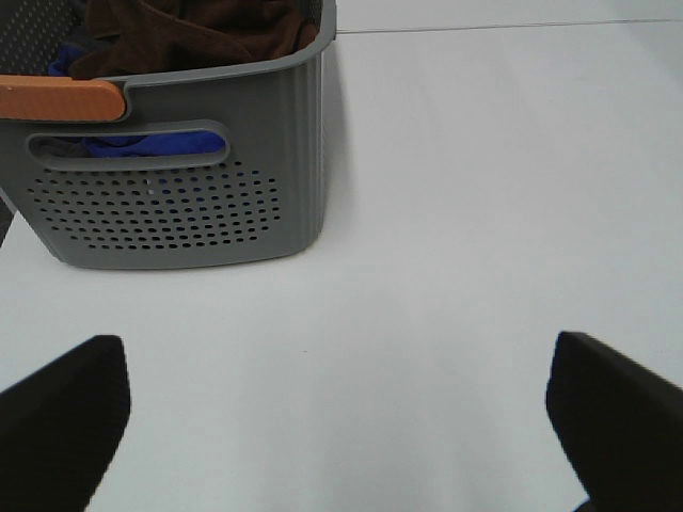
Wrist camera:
State the lateral offset of the orange strip with respect to the gripper tips. Report lengths in inches.
Probably 5.8 inches left.
How far apart are the jaw tips and the dark brown towel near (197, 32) in inches?
About 15.0 inches.
Which way is the grey perforated basket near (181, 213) from the fingertips, left or right, and how far in inches?
Roughly 4.3 inches left for the grey perforated basket.
how far forward must the claw go to be level with the grey perforated basket
Report lengths in inches.
I'd say 10.2 inches.
Robot self-check: advance 4 inches in gripper direction; still short of the orange strip? (yes/no)
yes
